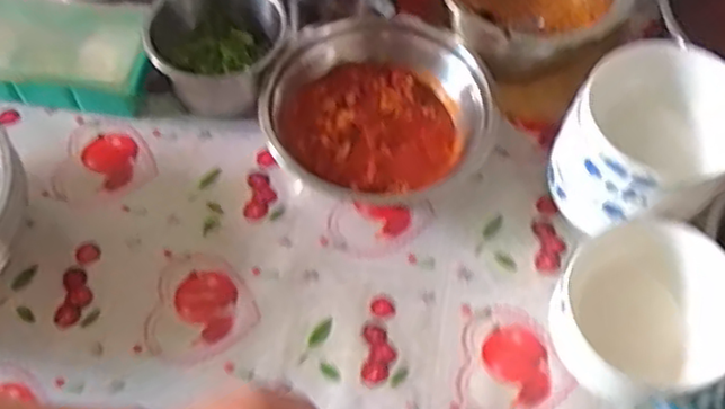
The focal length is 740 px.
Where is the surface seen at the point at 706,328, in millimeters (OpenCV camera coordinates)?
(292, 106, 647)

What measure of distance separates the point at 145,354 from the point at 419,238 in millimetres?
298

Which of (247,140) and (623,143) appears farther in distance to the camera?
(247,140)

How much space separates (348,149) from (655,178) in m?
0.308

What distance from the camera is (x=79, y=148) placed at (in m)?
0.806

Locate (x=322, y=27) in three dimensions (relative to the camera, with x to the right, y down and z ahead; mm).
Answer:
(-45, -196, 823)

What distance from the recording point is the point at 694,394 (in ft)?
2.105

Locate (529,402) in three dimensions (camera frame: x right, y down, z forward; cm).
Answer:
(15.4, 18.3, 69.0)

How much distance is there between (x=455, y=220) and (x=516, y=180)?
84 mm

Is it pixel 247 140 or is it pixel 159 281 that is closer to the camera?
pixel 159 281

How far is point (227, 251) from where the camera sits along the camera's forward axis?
74.7 cm

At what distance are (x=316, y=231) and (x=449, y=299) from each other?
151mm

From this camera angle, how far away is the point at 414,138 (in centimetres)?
81.9

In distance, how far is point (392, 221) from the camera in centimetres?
77.4

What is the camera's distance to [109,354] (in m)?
0.694

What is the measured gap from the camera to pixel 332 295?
0.732 meters

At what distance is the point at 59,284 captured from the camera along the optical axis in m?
0.722

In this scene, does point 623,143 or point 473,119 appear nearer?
point 623,143

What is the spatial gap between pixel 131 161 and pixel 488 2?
0.462 m

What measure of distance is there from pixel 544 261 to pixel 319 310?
0.235 meters

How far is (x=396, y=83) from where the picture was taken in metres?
0.844
